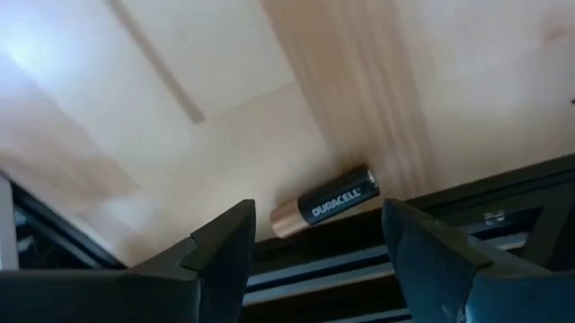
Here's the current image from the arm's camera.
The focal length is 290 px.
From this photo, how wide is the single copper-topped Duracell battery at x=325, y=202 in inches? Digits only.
0.6
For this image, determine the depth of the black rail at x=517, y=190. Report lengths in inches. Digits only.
4.6
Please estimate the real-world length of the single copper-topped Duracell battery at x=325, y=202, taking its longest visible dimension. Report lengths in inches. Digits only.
2.0
